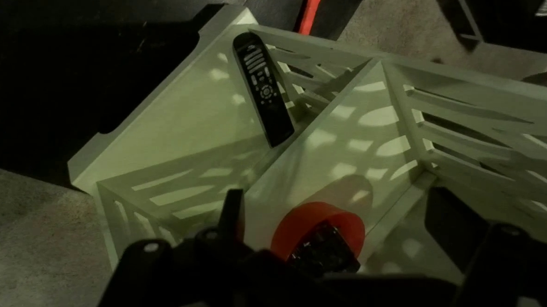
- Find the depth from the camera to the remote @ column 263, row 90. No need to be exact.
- 0.64m
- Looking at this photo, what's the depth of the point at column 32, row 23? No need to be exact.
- 0.52m
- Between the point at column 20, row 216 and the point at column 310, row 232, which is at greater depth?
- the point at column 20, row 216
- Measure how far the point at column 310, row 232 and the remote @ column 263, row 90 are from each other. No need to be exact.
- 0.35m
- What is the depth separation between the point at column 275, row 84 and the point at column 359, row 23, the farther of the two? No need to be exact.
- 0.57m
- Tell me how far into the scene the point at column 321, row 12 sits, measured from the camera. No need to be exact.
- 0.80m
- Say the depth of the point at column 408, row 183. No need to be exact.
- 0.50m
